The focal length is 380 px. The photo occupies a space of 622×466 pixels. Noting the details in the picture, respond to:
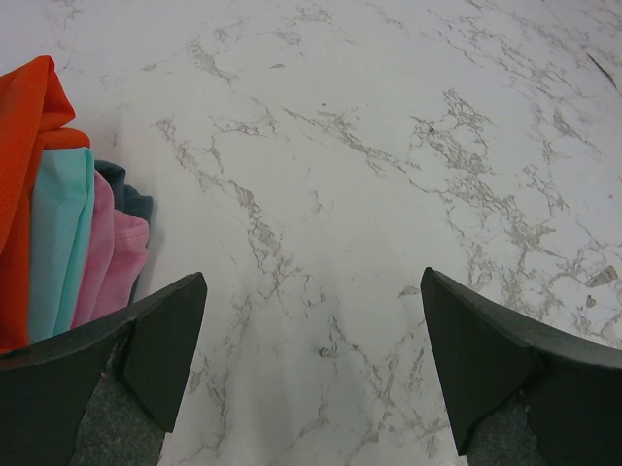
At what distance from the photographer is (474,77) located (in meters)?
0.335

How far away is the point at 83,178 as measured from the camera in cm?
18.5

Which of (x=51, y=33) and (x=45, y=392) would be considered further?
(x=51, y=33)

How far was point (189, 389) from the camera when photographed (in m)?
0.199

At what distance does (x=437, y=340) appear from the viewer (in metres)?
0.131

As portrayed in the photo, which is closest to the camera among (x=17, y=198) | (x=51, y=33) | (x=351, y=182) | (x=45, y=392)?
(x=45, y=392)

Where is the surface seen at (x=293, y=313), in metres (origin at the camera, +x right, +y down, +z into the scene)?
(-0.013, 0.046, 0.222)

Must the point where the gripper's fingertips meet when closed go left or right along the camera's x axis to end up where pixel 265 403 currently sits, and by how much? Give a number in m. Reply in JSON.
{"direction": "left", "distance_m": 0.025}

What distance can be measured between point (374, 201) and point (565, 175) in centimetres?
14.8

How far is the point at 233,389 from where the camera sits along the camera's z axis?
20.0 centimetres

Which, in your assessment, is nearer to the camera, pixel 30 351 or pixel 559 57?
pixel 30 351

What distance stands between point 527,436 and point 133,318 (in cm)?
9.3

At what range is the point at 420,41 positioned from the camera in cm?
36.0

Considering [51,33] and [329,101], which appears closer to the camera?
[329,101]

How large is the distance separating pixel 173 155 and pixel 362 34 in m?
0.216

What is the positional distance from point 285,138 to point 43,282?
184mm

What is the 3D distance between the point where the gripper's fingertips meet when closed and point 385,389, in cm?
9.2

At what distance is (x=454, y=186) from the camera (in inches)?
10.74

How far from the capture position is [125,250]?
0.701 feet

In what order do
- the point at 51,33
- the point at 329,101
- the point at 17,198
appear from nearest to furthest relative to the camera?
the point at 17,198, the point at 329,101, the point at 51,33

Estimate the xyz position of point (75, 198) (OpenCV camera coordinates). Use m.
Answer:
(-0.115, -0.017, 0.180)

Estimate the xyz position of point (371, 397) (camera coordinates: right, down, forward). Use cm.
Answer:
(2.9, 8.6, 20.0)

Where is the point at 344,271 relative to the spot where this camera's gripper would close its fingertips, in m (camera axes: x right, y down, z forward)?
(0.019, 0.004, 0.087)

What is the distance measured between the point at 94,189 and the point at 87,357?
0.502 feet

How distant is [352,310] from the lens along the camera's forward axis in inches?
8.82

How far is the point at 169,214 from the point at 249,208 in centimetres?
5.3

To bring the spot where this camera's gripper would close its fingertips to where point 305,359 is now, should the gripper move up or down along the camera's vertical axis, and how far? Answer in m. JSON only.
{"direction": "down", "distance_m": 0.050}
